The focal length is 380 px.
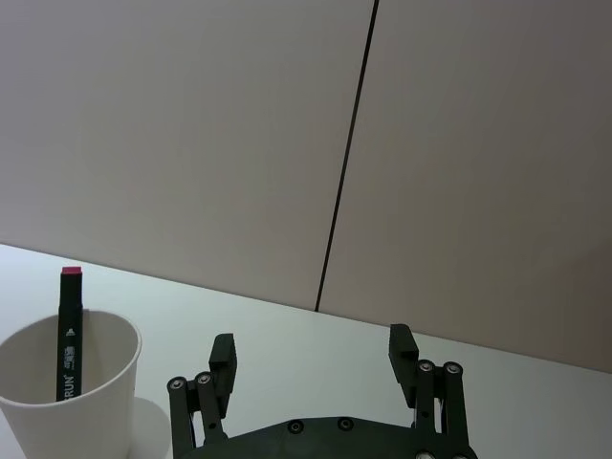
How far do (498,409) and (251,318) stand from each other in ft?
0.974

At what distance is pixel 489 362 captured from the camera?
46.1 cm

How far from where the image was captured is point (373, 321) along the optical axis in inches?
19.45

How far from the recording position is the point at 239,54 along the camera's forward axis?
0.384m

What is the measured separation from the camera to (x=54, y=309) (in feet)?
1.450

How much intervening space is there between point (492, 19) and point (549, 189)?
176 millimetres

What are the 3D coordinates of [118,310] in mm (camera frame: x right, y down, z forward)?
(-227, 98, 456)

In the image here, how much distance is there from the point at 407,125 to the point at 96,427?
14.32 inches

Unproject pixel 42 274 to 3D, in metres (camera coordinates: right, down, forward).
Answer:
(-0.347, 0.060, 0.494)

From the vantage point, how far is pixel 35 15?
404mm

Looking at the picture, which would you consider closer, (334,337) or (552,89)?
(552,89)

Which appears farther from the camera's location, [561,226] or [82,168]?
[82,168]

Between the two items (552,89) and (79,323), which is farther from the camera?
(552,89)

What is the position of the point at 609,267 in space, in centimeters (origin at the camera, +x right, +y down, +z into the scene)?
(33.1, 4.1, 40.5)

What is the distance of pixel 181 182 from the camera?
1.500 ft

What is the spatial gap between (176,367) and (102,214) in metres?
0.238

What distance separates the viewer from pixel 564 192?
0.381 m

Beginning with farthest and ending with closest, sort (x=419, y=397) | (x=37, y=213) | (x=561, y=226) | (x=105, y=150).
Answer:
1. (x=37, y=213)
2. (x=105, y=150)
3. (x=561, y=226)
4. (x=419, y=397)

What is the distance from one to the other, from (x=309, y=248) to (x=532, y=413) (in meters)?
0.306

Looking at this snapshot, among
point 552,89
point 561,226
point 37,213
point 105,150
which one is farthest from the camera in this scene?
point 37,213

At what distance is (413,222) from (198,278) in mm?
292

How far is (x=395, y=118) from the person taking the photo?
0.382 meters

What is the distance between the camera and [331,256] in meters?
0.463
